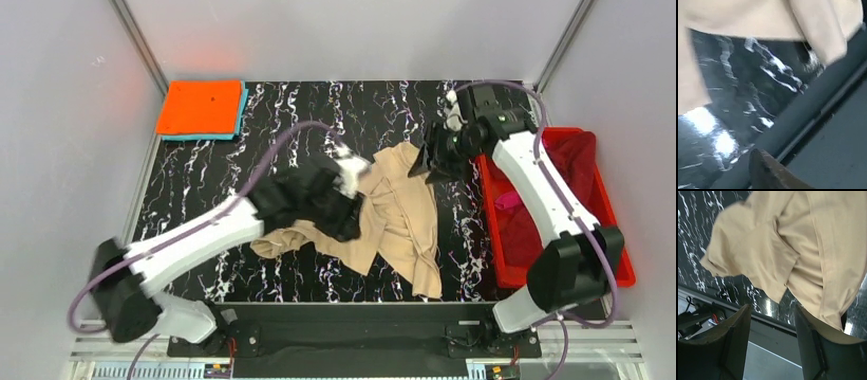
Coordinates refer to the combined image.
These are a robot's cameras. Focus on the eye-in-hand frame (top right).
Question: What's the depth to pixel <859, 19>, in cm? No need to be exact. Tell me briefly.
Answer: Approximately 37 cm.

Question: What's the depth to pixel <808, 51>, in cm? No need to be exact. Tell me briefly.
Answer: Approximately 37 cm.

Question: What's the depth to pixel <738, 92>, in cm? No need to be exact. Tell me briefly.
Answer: Approximately 34 cm.

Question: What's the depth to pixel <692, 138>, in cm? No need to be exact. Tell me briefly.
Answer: Approximately 32 cm.

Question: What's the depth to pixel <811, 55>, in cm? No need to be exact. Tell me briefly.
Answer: Approximately 38 cm.

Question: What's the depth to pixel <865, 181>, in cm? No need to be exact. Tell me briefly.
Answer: Approximately 42 cm.

